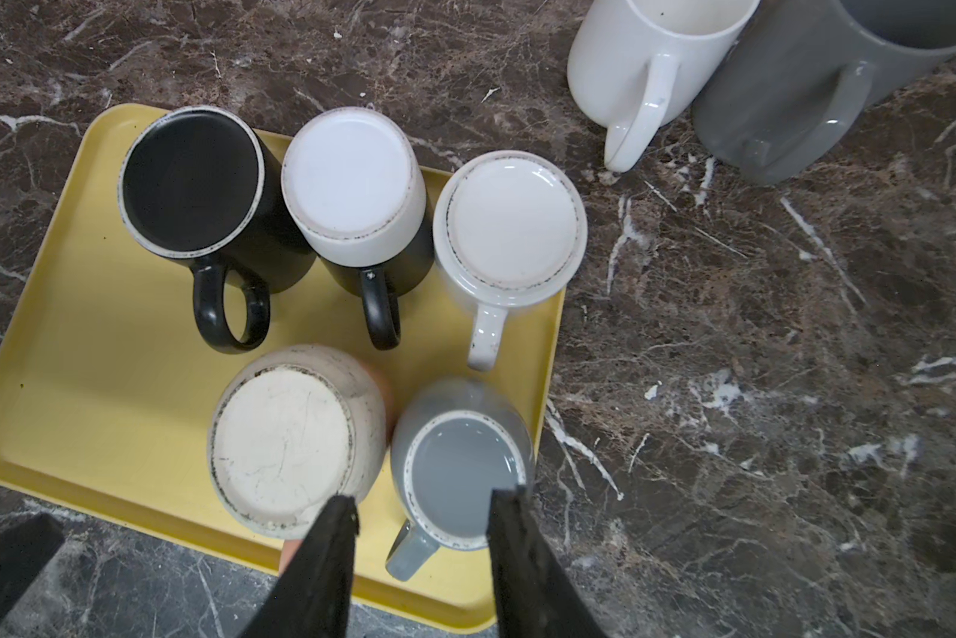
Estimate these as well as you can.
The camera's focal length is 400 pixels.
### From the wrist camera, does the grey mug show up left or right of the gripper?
right

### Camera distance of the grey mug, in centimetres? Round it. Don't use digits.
seventeen centimetres

